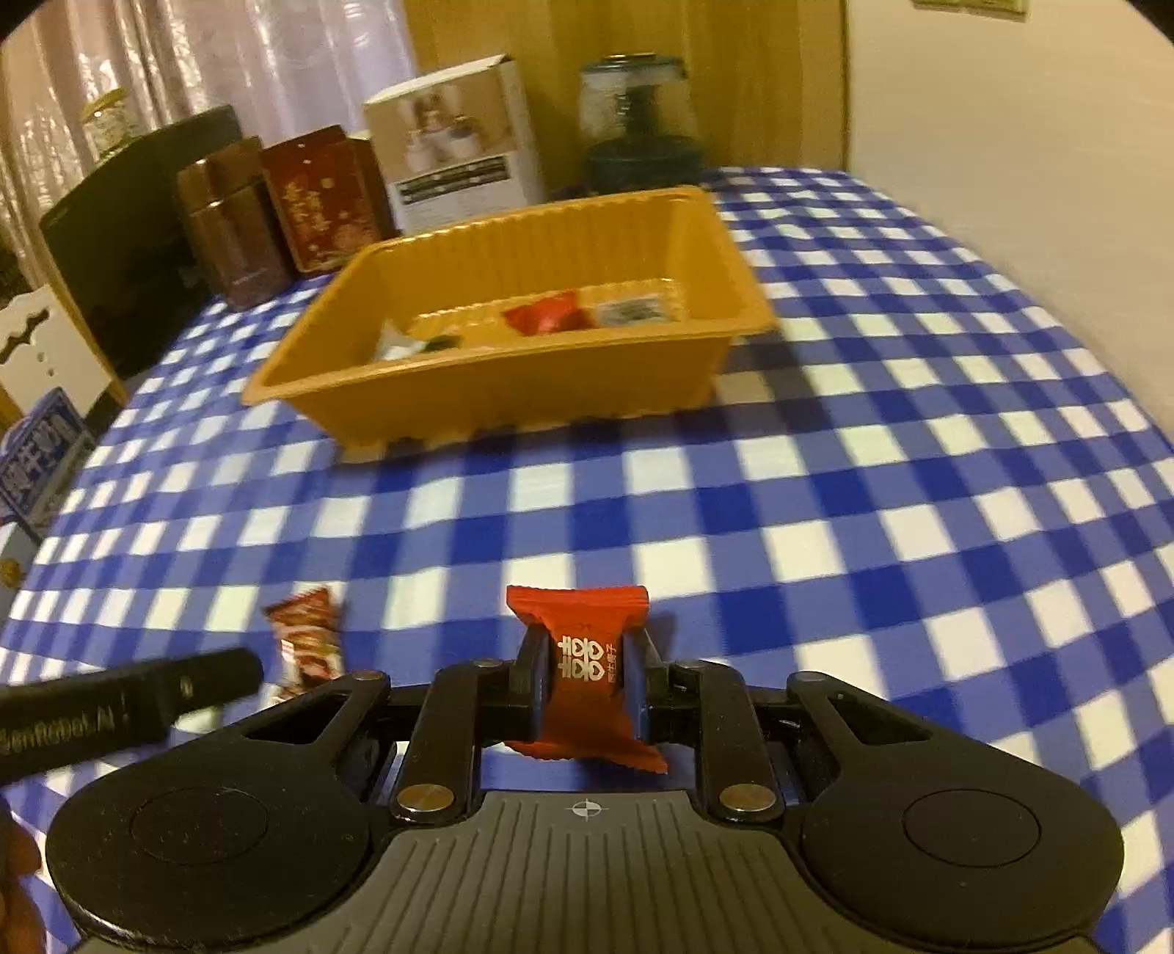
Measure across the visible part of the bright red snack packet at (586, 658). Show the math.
Real span ≈ 4.4 cm
Edge pixels: (586, 589), (587, 758)
Span in the image = √((587 − 586)² + (758 − 589)²) = 169 px
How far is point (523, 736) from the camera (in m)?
0.09
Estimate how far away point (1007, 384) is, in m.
0.26
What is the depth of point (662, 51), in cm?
45.2
